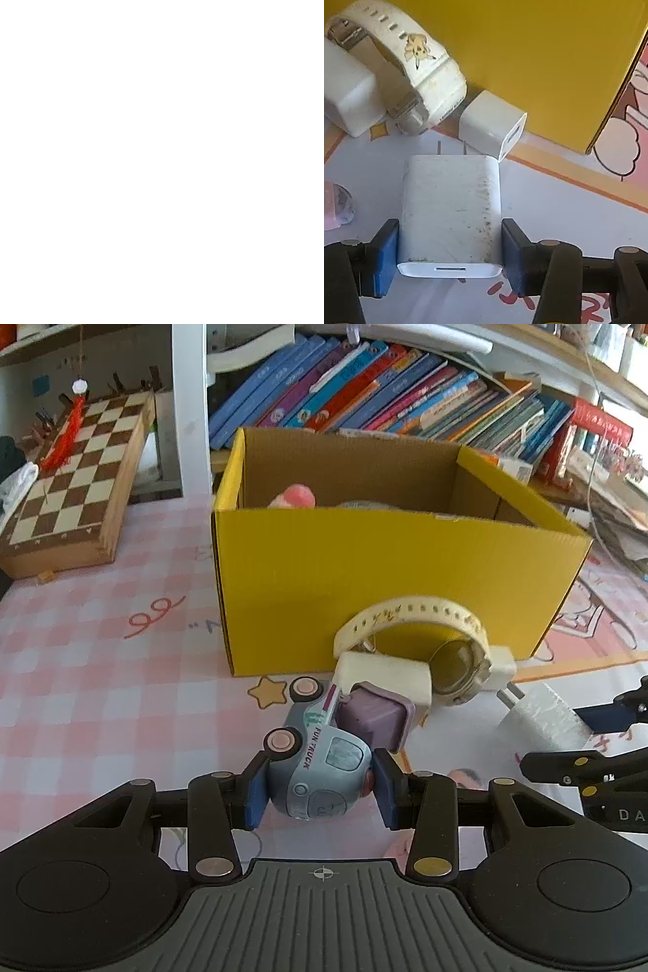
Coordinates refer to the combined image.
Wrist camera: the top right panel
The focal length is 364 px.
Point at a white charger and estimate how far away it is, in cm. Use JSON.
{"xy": [450, 214], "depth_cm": 13.2}
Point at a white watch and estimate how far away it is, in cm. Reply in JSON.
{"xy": [407, 56], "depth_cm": 16.5}
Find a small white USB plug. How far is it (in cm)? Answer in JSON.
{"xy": [492, 124], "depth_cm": 19.1}
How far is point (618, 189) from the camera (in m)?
0.197
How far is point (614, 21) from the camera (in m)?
0.135
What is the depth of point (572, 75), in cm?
16.8
